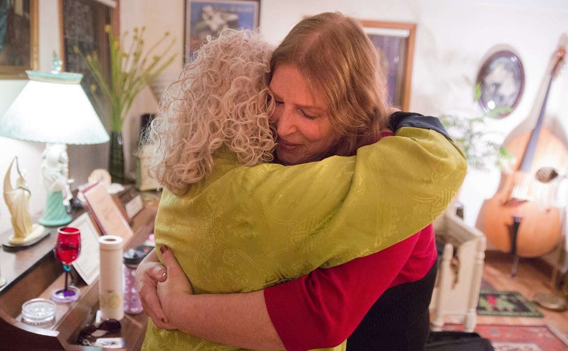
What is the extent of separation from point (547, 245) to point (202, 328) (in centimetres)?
385

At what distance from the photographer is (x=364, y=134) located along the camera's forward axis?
1027 mm

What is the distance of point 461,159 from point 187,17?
335 centimetres

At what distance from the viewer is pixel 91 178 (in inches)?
91.9

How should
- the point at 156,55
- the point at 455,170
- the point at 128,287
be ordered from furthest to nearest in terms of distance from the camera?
the point at 156,55 > the point at 128,287 > the point at 455,170

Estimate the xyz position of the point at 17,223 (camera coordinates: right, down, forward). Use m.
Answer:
(-0.92, 0.17, 1.62)

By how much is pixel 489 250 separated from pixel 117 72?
3.63 meters

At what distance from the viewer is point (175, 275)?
970 mm

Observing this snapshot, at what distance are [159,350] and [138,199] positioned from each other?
5.55ft

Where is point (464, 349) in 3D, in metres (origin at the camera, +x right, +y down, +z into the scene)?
(1.09, 1.05, 2.77)

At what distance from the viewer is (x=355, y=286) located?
848 mm

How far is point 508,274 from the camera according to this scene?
419 centimetres

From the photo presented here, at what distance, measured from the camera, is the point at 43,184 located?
1805 mm

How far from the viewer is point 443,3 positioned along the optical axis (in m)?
3.95

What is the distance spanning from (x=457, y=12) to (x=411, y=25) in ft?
1.40

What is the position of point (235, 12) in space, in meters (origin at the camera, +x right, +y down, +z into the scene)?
(-0.39, -1.32, 3.80)

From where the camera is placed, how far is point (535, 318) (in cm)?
341

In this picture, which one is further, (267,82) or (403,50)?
(403,50)

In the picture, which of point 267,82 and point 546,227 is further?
point 546,227

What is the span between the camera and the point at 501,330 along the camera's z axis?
3.23 meters

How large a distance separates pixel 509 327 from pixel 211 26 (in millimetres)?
3222

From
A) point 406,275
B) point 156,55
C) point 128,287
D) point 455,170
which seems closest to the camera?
point 455,170
